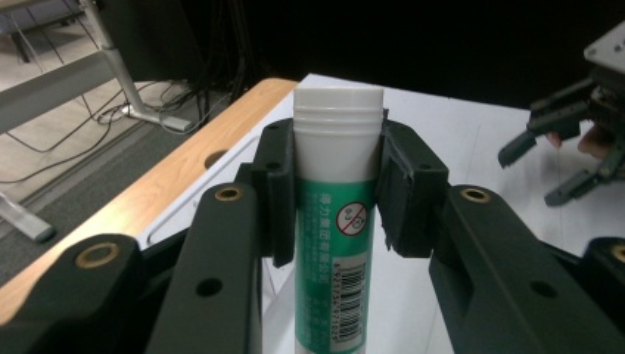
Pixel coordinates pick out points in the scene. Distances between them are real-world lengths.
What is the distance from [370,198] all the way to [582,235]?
0.320 meters

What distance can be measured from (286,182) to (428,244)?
43mm

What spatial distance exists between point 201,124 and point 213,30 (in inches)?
18.14

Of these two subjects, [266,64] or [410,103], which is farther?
[266,64]

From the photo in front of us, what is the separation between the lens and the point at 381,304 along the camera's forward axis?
0.270m

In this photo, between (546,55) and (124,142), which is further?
(124,142)

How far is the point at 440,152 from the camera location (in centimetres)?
41.1

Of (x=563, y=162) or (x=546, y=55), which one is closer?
(x=563, y=162)

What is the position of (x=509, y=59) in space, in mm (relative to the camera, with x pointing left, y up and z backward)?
(-543, 325, -877)

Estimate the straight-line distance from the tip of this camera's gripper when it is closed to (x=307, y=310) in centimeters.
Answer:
5.2

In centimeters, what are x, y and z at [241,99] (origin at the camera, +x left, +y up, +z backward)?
(13.1, 14.3, -58.7)

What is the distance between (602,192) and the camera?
1.135 feet

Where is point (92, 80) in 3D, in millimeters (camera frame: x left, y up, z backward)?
(1049, 461, -1509)

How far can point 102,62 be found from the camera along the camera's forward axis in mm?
1532

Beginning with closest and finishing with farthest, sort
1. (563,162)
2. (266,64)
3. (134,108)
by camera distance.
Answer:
(563,162)
(266,64)
(134,108)

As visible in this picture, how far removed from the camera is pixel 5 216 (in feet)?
4.063

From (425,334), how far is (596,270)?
215mm

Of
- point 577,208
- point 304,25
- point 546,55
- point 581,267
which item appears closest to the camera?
point 581,267

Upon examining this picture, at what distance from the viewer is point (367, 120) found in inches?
3.79

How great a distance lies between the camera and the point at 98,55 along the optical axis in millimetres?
1503

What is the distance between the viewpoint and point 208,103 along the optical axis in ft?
5.825

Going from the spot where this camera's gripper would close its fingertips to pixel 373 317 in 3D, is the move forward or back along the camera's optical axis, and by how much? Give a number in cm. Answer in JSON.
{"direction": "forward", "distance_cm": 15.4}

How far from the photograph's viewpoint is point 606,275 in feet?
0.203

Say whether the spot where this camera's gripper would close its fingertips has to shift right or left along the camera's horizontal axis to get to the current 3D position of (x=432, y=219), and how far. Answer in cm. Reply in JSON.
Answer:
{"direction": "right", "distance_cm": 2.7}

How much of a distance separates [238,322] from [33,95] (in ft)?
5.669

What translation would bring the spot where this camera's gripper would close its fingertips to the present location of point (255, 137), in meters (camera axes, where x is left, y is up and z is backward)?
(0.087, 0.052, -0.353)

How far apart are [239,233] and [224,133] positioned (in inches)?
18.44
